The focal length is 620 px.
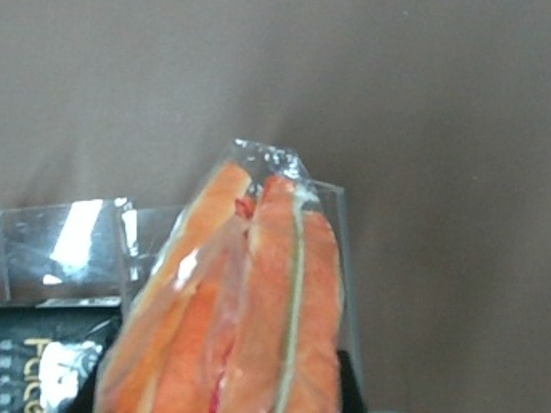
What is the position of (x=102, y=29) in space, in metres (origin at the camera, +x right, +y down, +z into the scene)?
(-0.099, -0.100, 0.344)

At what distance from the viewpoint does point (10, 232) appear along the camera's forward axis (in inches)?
13.70

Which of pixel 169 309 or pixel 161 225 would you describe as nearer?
pixel 169 309

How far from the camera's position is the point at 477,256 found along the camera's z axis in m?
0.37

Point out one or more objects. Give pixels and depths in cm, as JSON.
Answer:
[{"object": "sandwich", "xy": [230, 341], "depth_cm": 13.1}]

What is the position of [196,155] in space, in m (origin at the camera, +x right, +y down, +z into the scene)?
(-0.045, -0.030, 0.354)

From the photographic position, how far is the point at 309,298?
141 mm

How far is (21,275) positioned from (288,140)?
0.556 ft

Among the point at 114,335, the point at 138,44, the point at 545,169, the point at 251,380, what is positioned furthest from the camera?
the point at 545,169

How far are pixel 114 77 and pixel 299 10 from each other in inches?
4.44

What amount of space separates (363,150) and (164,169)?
11.6cm

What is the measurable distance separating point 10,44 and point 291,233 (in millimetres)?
257

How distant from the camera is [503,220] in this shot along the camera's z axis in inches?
14.59

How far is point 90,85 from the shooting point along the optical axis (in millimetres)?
346

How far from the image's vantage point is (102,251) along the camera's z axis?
1.157 feet

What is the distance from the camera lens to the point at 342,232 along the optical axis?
0.36m

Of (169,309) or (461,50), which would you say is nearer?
(169,309)

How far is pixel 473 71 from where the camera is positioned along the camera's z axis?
0.36 m
